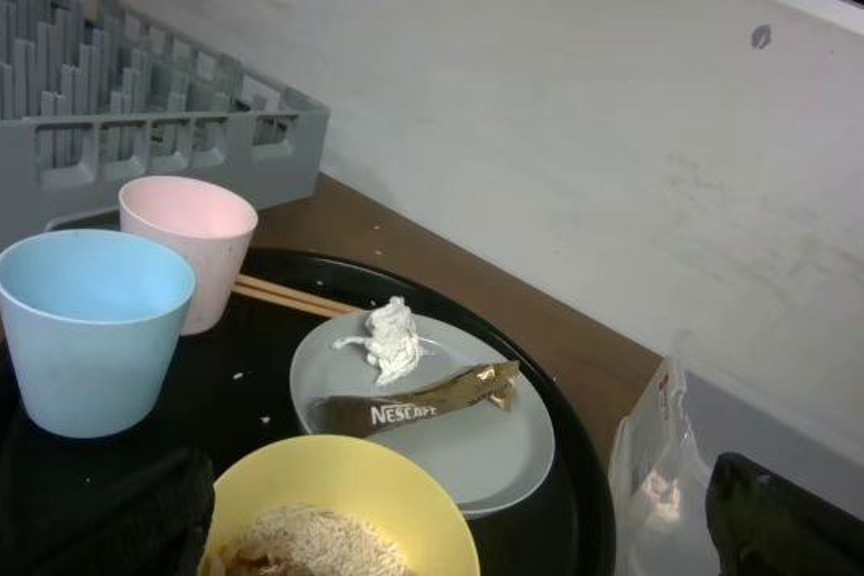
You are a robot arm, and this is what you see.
Q1. Distance between end-effector fingertips and the crumpled white napkin located at <389, 340>, in m? A rough figure will do. Answer in JSON.
A1. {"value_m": 0.30}

Q2. I need the approach-axis distance from the fingertips to the brown-and-gold wrapper located at <415, 405>. Use m. A rough figure will do. Answer in JSON.
A2. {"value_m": 0.21}

Q3. side-to-side offset of the brown-and-gold wrapper located at <415, 405> from fingertips
Use m. A rough figure will do. Answer in JSON. Use signs: + is right.
A3. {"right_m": -0.03}

